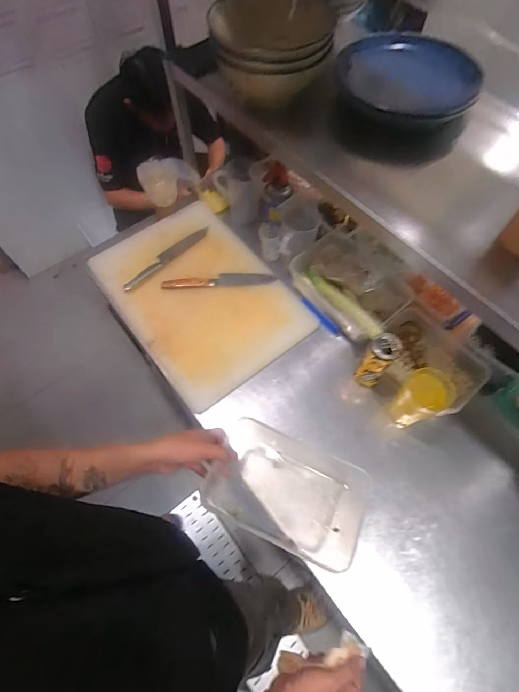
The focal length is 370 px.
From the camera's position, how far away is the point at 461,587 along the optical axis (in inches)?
25.09

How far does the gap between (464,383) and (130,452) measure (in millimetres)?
666

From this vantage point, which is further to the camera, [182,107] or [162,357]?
[182,107]

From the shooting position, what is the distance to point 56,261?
201.0 centimetres

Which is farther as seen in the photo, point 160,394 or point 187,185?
point 160,394

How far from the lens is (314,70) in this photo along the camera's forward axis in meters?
0.61

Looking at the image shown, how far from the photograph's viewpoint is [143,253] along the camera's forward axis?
939 millimetres

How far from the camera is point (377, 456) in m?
0.74

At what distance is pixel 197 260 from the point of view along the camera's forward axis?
95.6cm

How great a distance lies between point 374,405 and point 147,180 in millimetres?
755

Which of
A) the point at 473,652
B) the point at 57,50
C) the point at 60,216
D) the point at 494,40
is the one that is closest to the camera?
the point at 473,652

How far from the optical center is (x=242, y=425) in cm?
77.7

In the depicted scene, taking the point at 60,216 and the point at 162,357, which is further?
the point at 60,216

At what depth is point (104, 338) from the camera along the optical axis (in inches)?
69.48

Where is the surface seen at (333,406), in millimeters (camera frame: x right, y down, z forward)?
(159, 128, 798)

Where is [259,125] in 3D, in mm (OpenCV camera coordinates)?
(0, -412, 697)

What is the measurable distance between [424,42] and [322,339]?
0.60 metres

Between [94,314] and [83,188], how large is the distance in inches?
22.96

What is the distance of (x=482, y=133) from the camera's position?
0.67 metres

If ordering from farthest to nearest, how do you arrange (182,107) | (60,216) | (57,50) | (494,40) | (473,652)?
(60,216) > (57,50) > (182,107) > (494,40) > (473,652)

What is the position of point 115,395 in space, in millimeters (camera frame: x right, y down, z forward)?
(-667, 228, 1724)

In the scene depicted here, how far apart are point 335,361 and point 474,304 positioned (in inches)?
14.36

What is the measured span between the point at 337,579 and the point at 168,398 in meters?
1.26
